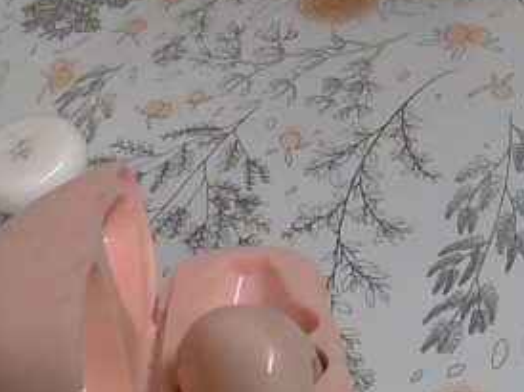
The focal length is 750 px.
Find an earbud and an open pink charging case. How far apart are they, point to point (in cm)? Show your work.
Earbud: at (251, 385), depth ≈ 6.5 cm
Open pink charging case: at (58, 337), depth ≈ 6.1 cm
Difference in the image plane ≈ 1.7 cm
Depth difference = 6.5 - 6.1 = 0.4 cm
Distance = √(difference in the image plane² + depth difference²) = √(1.7² + 0.4²) = 1.7 cm
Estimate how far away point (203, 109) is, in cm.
33.6
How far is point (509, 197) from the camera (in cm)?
27.2
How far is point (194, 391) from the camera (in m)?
0.07
